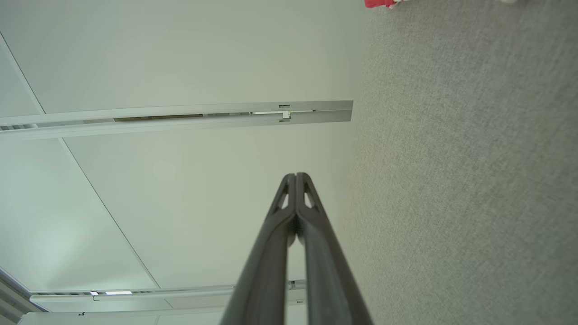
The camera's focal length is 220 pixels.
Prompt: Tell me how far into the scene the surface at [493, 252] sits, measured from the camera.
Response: Approximately 134 millimetres.

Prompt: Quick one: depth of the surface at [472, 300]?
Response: 150 millimetres, roughly.

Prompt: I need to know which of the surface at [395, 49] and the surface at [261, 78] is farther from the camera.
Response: I'd go with the surface at [261, 78].

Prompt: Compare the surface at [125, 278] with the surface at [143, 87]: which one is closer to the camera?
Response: The surface at [143, 87] is closest.

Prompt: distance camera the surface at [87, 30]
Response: About 569 millimetres.

